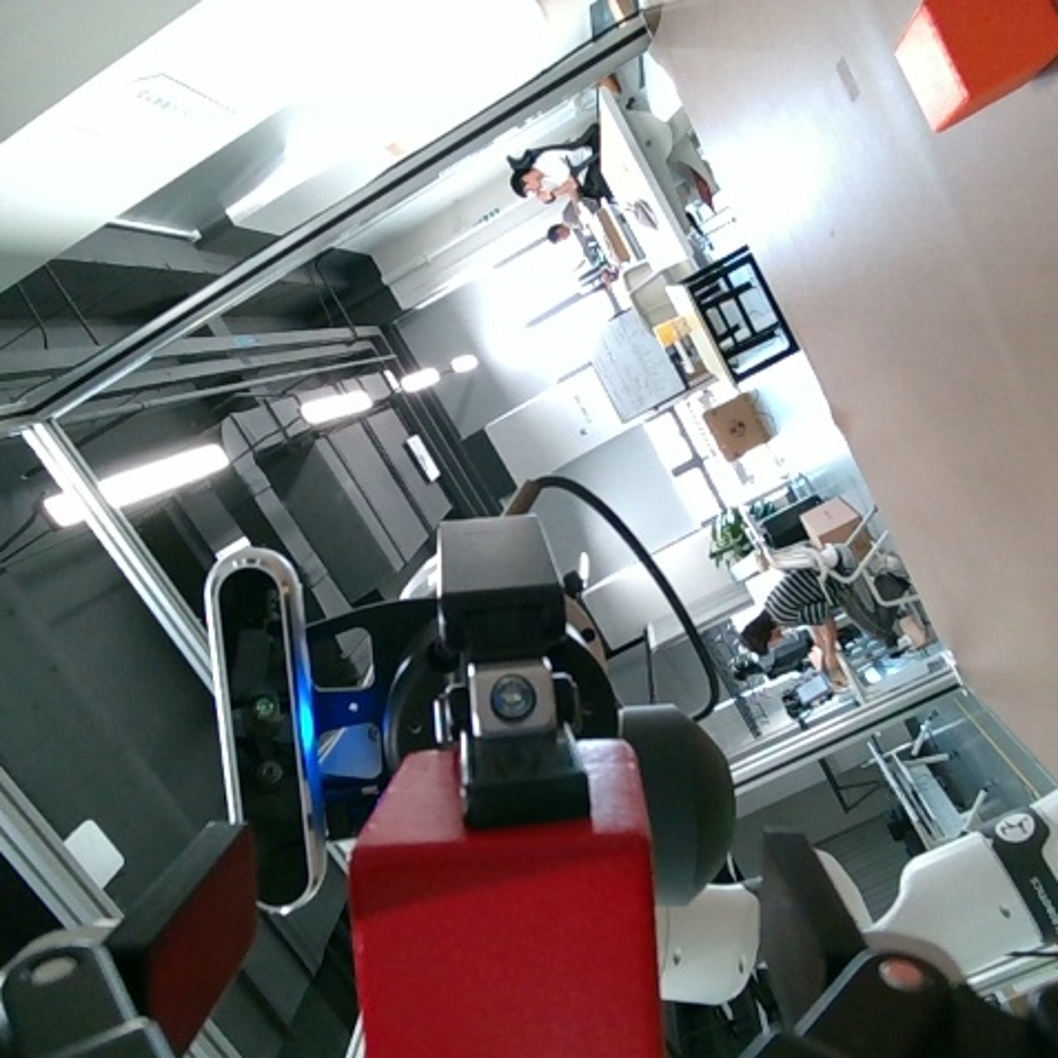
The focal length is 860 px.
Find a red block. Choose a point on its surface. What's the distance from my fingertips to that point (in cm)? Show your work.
Where the fingertips would meet: pixel (516, 848), depth: about 16.4 cm
Red block: pixel (506, 941), depth: about 12.4 cm
Ahead = object depth - fingertip depth = 12.4 - 16.4 = -4.0 cm
Right of the fingertips: about 0.1 cm
Down from the fingertips: about -0.1 cm
Distance = sqrt(ahead^2 + right^2 + down^2) = sqrt((-4.0)^2 + 0.1^2 + (-0.1)^2) = 4.0 cm
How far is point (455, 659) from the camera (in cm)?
26.4
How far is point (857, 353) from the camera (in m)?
1.03
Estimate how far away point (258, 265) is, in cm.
152.8
